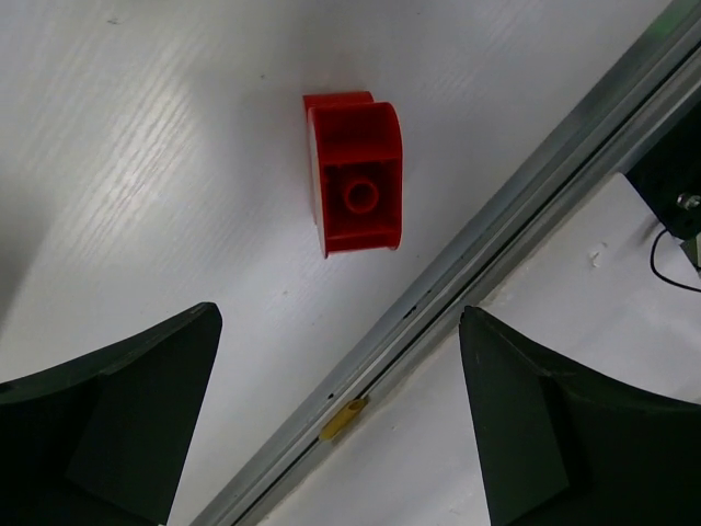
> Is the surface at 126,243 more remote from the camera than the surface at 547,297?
No.
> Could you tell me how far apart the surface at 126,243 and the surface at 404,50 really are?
About 0.166 meters.
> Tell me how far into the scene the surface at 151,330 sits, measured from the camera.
About 0.116 meters.
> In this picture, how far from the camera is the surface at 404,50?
About 0.199 meters.
